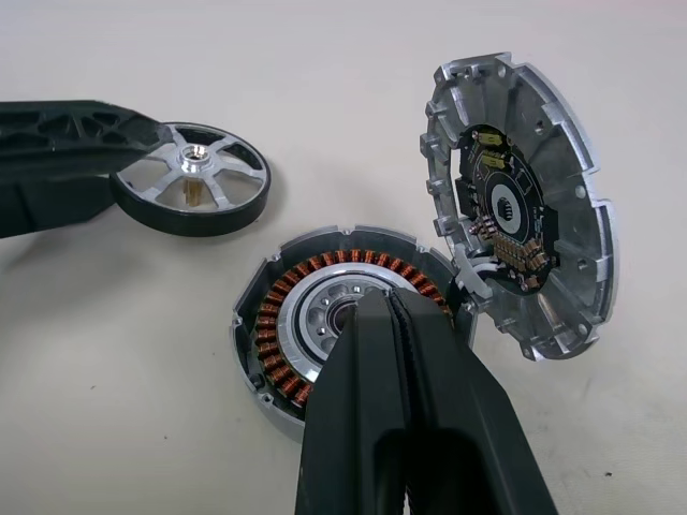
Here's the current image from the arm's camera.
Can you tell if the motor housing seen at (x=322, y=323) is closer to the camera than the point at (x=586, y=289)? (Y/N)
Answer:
N.
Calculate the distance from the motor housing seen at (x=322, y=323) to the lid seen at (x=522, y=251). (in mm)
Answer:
I get 78 millimetres.
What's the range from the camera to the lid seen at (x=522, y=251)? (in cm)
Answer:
About 12.8 centimetres.
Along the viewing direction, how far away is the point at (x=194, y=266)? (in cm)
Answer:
Somewhere near 21.4 centimetres.
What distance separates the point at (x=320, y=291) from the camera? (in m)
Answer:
I'd say 0.176 metres.
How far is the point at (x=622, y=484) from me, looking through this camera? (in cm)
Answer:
Approximately 15.0 centimetres.
